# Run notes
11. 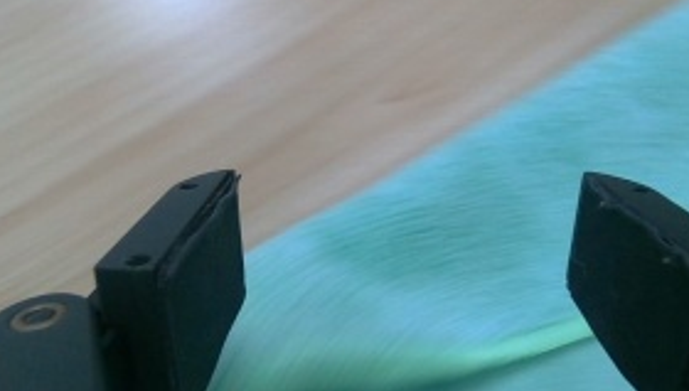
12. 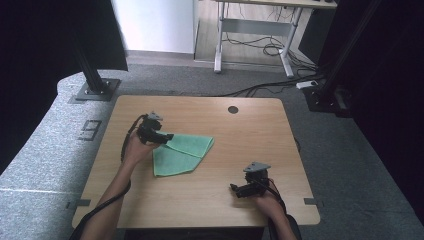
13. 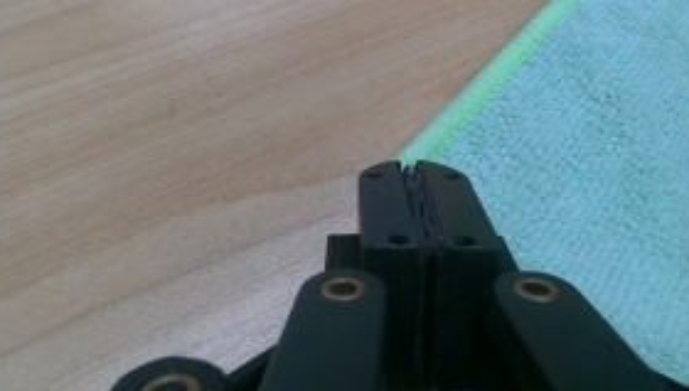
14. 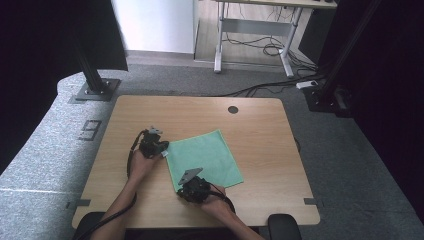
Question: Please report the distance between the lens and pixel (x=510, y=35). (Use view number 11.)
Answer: 8.6 in

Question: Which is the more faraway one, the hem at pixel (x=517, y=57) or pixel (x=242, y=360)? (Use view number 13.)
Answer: The hem at pixel (x=517, y=57)

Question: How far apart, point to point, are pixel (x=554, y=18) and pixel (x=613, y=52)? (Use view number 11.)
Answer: 1.1 in

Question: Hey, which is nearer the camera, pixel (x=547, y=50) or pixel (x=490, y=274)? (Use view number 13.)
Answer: Pixel (x=490, y=274)

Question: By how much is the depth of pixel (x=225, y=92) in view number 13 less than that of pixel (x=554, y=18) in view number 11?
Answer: 3.6 in

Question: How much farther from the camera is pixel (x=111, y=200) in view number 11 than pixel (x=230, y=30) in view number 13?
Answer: 1.9 in

